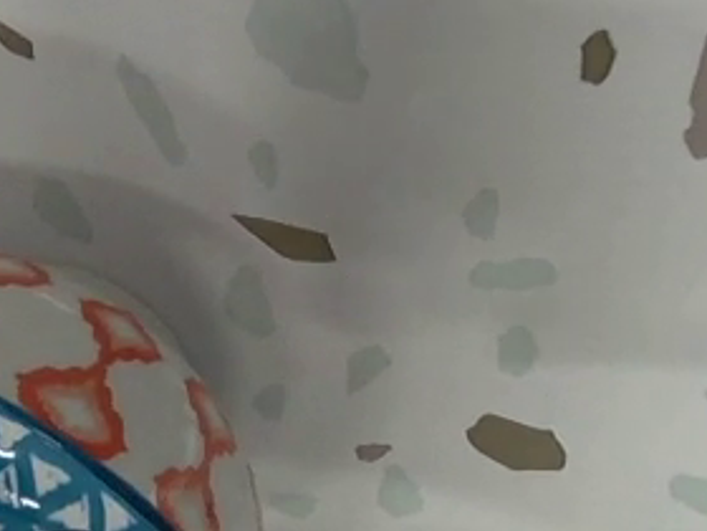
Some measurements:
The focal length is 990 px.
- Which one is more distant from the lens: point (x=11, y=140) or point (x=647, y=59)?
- Point (x=11, y=140)
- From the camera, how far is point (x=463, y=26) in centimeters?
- 13.9 centimeters
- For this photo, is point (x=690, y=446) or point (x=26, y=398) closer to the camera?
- Point (x=26, y=398)
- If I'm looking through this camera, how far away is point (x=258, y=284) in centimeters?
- 18.0 centimeters
